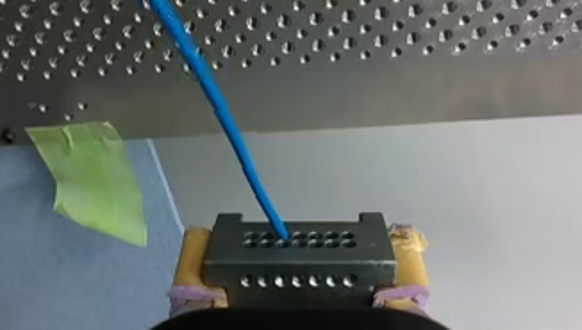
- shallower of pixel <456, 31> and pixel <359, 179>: pixel <456, 31>
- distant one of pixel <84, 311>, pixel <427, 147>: pixel <84, 311>
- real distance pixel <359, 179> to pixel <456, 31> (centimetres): 16.0
